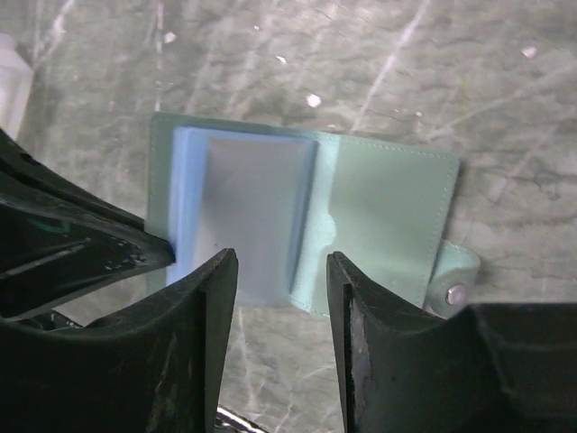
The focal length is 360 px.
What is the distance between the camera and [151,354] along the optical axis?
61 mm

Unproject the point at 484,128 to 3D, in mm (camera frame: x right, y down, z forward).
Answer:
(84, -38, 156)

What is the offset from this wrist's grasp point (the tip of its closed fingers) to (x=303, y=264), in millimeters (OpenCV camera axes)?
(8, 13, 58)

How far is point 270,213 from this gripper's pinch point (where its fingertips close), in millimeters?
42

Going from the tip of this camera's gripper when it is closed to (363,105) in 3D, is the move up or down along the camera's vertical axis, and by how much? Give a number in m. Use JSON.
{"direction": "up", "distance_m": 0.071}

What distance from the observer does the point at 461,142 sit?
161 millimetres

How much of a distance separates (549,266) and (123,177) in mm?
276

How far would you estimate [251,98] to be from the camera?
20.7cm

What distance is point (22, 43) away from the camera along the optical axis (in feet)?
0.989

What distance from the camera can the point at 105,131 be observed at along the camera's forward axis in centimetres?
27.2

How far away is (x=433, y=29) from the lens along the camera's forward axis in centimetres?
15.8

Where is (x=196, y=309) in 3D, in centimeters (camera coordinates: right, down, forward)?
(-2.5, 2.4, 8.9)

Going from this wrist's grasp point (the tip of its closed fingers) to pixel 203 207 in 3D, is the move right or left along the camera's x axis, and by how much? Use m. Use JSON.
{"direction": "left", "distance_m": 0.041}

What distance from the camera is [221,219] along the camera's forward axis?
17.7 cm

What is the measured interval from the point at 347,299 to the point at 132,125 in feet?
0.753

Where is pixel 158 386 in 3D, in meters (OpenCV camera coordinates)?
(-0.025, 0.031, 0.064)

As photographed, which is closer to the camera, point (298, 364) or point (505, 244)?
point (505, 244)

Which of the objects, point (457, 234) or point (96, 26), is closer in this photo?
point (457, 234)

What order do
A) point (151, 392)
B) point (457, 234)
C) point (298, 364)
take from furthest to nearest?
1. point (298, 364)
2. point (457, 234)
3. point (151, 392)

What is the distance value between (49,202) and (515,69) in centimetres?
20.9

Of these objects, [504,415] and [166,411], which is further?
[166,411]

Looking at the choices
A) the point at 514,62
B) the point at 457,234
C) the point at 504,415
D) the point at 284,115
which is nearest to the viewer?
the point at 504,415

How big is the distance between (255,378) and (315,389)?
46mm

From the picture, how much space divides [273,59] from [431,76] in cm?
8.6

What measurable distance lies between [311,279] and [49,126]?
270 mm

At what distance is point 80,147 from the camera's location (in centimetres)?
29.0

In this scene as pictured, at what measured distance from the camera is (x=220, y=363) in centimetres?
11.6
